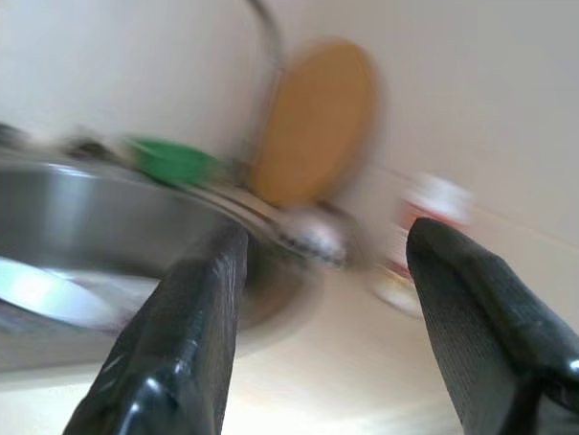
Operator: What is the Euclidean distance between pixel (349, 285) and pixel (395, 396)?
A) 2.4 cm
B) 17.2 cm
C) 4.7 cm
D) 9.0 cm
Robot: B
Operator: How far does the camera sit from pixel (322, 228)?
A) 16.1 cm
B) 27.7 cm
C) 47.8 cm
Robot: C
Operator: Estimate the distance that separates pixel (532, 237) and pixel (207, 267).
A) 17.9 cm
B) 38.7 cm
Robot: B
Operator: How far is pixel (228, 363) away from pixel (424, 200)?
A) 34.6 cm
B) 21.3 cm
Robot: A
